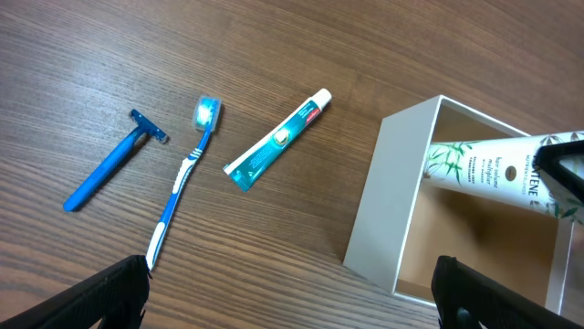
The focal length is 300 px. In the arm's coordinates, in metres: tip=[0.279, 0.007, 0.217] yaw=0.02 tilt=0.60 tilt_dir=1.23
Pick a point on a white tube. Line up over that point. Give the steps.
White tube: at (481, 168)
Spot straight below the gripper: (241, 217)
Offset right in the picture ~ 0.191 m
Offset up in the picture ~ 0.047 m
Picture right, in the arm's axes = (cos(yaw), sin(yaw)) = (cos(0.02), sin(0.02)) = (1.000, 0.020)
Picture up, in the arm's axes = (-sin(yaw), cos(yaw)) = (-0.020, 1.000)
Move = offset right * picture right + offset up * picture up = 0.191 * (1.000, 0.020) + 0.047 * (-0.020, 1.000) = (0.190, 0.051) m
Target = tip + move = (0.279, 0.007) + (0.190, 0.051) = (0.469, 0.058) m
Length of the move = sqrt(0.190**2 + 0.051**2) = 0.197 m
Lined up before the move (within 0.02 m)? 0.197 >= 0.02, so no
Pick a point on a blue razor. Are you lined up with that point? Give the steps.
Blue razor: at (147, 127)
Spot straight below the gripper: (241, 217)
Offset right in the picture ~ -0.095 m
Offset up in the picture ~ 0.090 m
Picture right, in the arm's axes = (cos(yaw), sin(yaw)) = (cos(0.02), sin(0.02)) = (1.000, 0.020)
Picture up, in the arm's axes = (-sin(yaw), cos(yaw)) = (-0.020, 1.000)
Move = offset right * picture right + offset up * picture up = -0.095 * (1.000, 0.020) + 0.090 * (-0.020, 1.000) = (-0.097, 0.088) m
Target = tip + move = (0.279, 0.007) + (-0.097, 0.088) = (0.182, 0.095) m
Length of the move = sqrt((-0.097)**2 + 0.088**2) = 0.131 m
Lined up (within 0.02 m)? 0.131 >= 0.02, so no
